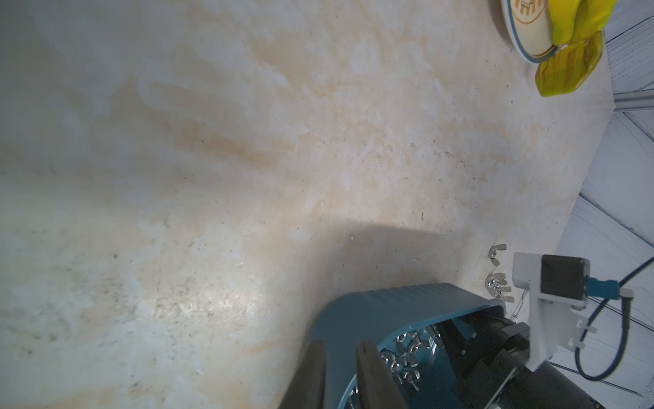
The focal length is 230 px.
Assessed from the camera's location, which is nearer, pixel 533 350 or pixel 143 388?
pixel 143 388

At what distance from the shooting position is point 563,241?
0.590 m

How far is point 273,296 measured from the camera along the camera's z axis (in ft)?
0.537

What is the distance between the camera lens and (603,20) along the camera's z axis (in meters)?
0.220

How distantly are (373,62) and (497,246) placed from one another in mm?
335

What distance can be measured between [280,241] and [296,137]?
6.5 cm

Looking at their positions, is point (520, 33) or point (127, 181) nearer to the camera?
point (127, 181)

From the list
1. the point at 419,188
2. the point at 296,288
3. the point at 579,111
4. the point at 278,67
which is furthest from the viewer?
the point at 579,111

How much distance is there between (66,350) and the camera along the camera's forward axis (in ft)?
0.357

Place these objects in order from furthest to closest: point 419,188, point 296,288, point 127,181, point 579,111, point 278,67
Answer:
point 579,111
point 419,188
point 296,288
point 278,67
point 127,181

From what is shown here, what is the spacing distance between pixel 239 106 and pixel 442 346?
34.3 centimetres

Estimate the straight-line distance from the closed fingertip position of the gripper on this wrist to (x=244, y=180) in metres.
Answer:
0.093

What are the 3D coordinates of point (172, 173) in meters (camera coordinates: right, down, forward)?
(-0.080, -0.018, 0.114)

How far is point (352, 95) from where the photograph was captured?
0.516ft

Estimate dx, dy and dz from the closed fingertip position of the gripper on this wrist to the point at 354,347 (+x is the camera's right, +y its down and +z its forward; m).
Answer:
(0.014, 0.029, 0.049)

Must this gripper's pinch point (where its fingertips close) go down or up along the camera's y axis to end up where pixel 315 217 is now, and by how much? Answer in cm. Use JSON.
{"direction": "up", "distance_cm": 4.7}

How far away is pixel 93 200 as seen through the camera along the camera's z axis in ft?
0.332

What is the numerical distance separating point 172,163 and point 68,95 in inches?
1.55

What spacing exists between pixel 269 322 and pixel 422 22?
0.240 m

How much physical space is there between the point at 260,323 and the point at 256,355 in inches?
1.00

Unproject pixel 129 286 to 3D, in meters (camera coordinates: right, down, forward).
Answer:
(-0.103, 0.035, 0.116)

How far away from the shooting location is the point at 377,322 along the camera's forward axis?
0.157m

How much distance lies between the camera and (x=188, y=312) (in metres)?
0.135

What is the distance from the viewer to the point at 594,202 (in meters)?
0.560

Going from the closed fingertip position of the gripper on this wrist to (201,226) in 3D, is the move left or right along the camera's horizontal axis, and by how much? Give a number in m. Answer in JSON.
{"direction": "left", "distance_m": 0.073}

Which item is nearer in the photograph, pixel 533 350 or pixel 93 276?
pixel 93 276

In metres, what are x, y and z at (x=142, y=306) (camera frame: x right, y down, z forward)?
(-0.101, 0.047, 0.122)
